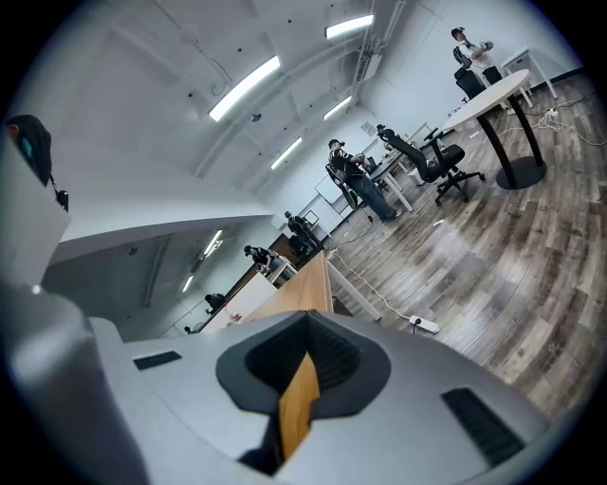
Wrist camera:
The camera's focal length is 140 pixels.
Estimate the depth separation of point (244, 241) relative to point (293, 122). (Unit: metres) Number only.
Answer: 1.87
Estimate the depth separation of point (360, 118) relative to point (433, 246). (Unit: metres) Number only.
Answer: 3.22
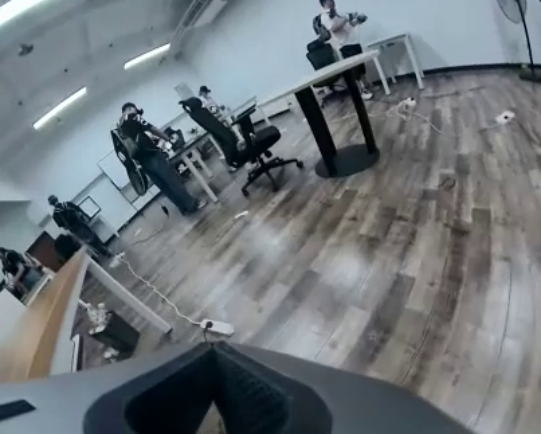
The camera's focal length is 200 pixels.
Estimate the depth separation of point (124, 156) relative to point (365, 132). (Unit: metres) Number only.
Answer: 0.39
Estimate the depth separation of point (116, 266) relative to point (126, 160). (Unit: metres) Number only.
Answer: 0.52
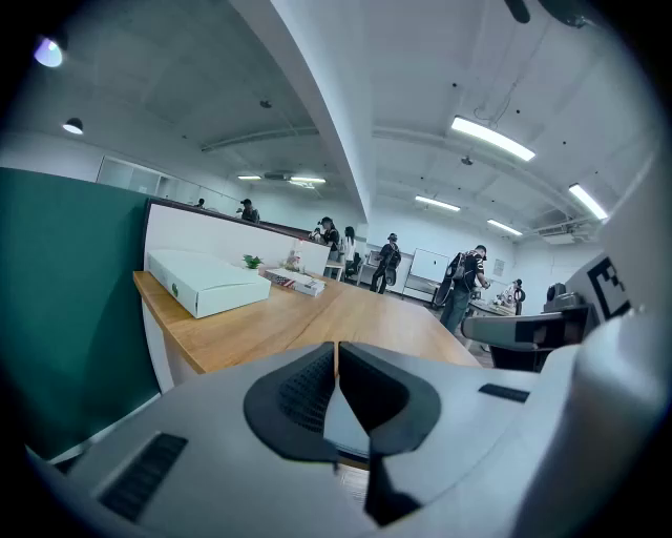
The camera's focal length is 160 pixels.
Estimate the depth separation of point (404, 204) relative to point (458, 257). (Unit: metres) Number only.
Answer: 2.72
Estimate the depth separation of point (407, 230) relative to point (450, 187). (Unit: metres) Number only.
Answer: 1.42
